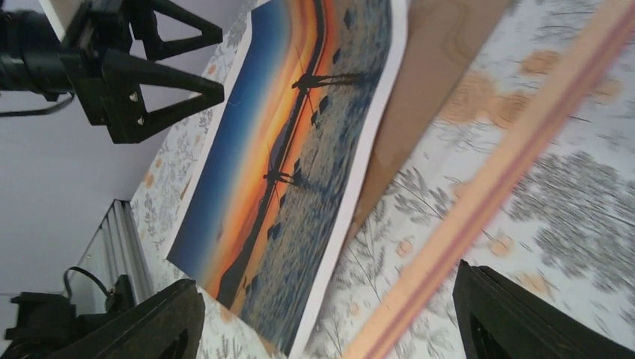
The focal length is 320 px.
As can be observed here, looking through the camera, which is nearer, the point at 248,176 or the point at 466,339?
the point at 466,339

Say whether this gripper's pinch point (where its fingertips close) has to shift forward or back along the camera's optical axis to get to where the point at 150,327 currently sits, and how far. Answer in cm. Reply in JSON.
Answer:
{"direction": "back", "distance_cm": 2.8}

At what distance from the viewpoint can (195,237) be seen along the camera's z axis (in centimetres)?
44.1

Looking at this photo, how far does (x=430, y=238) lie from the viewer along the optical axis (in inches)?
9.66

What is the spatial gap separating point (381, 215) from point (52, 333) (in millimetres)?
436

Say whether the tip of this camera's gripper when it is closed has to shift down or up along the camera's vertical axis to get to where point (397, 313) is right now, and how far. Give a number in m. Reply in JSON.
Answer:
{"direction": "down", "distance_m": 0.067}

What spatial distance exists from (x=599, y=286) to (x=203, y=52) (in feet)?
2.098

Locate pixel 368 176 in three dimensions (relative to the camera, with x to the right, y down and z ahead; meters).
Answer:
(0.045, -0.006, 0.291)

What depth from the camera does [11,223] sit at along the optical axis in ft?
1.998

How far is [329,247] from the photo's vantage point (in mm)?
292

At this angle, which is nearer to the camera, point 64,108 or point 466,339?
point 466,339

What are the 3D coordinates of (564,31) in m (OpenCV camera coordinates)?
(0.174, -0.106, 0.225)

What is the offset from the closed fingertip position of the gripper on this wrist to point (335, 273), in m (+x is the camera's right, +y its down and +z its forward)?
(0.013, 0.048, 0.195)

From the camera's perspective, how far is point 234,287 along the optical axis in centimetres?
35.9

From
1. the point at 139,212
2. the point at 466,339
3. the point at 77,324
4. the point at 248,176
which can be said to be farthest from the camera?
the point at 139,212

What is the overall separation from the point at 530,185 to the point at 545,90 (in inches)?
2.70

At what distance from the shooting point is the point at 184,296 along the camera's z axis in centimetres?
8.4

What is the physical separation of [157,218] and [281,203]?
0.310m

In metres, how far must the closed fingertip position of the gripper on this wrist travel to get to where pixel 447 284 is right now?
0.166

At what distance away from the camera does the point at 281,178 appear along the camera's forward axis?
36.4 cm

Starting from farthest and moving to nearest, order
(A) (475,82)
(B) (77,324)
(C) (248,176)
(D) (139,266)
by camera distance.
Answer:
(D) (139,266) → (B) (77,324) → (C) (248,176) → (A) (475,82)

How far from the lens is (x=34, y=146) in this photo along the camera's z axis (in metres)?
0.561

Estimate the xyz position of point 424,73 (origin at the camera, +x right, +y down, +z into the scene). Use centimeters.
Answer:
(9.3, -9.6, 28.4)

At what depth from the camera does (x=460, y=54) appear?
268mm

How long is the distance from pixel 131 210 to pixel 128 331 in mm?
672

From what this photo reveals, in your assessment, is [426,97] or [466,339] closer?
[466,339]

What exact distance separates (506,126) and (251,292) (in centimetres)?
28.3
